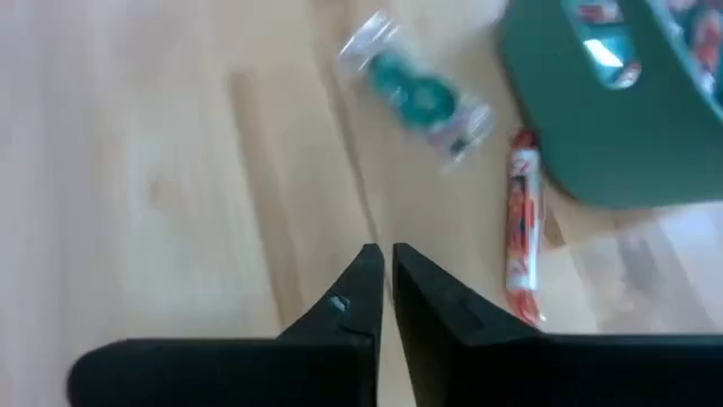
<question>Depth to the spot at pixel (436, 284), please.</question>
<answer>About 7.9cm.</answer>
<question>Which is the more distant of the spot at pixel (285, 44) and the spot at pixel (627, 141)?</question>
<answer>The spot at pixel (285, 44).</answer>
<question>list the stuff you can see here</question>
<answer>green wrapped candy, slim red and white packet, green basket, black gripper, wooden surface</answer>
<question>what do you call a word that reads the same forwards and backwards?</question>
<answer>a palindrome</answer>
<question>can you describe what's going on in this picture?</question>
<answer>a black gripper is reaching over a light wooden surface with a couple of wrapped candies lying on it. a dark green container with more wrapped items inside sits off to one side. the view is a bit blurry.</answer>
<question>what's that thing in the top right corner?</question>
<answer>a dark green basket or bin</answer>
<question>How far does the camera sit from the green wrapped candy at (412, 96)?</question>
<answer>About 16.3cm.</answer>
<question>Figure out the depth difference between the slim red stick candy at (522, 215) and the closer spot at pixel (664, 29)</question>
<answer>About 6.0cm.</answer>
